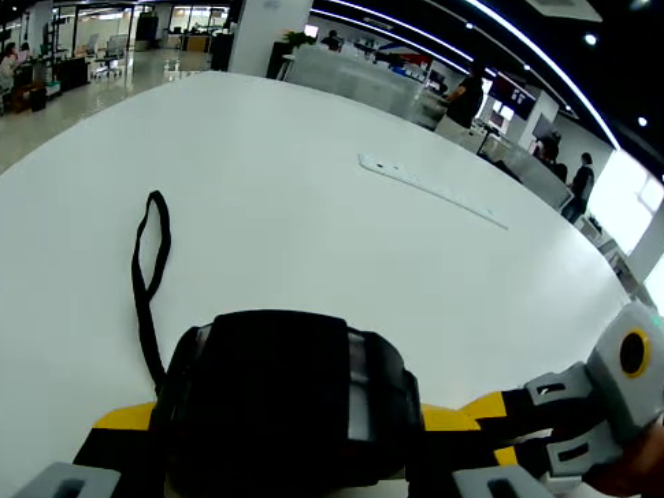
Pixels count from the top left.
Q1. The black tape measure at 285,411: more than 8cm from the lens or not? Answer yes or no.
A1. No.

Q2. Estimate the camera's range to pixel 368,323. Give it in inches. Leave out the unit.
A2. 7.3

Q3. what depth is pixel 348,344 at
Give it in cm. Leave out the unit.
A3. 7.0

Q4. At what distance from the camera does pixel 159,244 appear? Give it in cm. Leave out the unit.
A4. 17.6

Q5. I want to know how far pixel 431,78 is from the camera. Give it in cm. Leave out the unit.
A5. 524.4

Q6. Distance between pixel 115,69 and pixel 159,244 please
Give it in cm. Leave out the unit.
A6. 544.1

